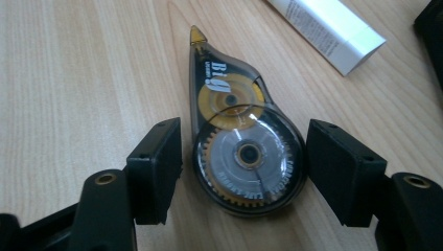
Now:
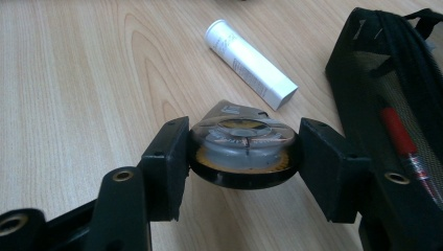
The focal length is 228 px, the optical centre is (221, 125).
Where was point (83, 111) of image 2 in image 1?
[86, 65]
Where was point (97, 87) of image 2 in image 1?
[105, 35]
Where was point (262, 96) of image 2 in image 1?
[327, 55]
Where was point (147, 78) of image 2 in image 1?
[170, 27]
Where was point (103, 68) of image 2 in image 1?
[114, 12]
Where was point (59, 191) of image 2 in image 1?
[51, 170]
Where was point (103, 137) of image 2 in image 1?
[112, 101]
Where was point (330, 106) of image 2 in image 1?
[422, 72]
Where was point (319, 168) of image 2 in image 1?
on the gripper
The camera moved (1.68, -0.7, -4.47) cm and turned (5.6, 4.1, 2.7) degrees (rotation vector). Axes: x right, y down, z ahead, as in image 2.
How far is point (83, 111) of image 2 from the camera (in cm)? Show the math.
Same point in image 1: (86, 65)
Lens distortion: small
Corrected for the turn = (86, 65) rotated by (-5.6, -4.1, -2.7) degrees = (64, 93)
Parallax in x = 64 - 83 = -19 px
Pixels from centre = 64 - 221 = -157 px
Depth = (focal length * move right - pixels from centre * move ahead) / parallax = (228 * 1.68 - (-157) * (-4.47)) / (-19) = (383.04 - 701.79) / (-19) = -318.75 / (-19) = 16.8 cm
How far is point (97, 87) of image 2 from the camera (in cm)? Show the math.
Same point in image 1: (105, 35)
Lens distortion: small
Corrected for the turn = (105, 35) rotated by (-5.6, -4.1, -2.7) degrees = (84, 63)
Parallax in y = 63 - 87 = -24 px
Pixels from centre = 63 - 125 = -62 px
Depth = (focal length * move down - pixels from centre * move ahead) / parallax = (228 * (-0.7) - (-62) * (-4.47)) / (-24) = (-159.6 - 277.14) / (-24) = -436.74 / (-24) = 18.2 cm
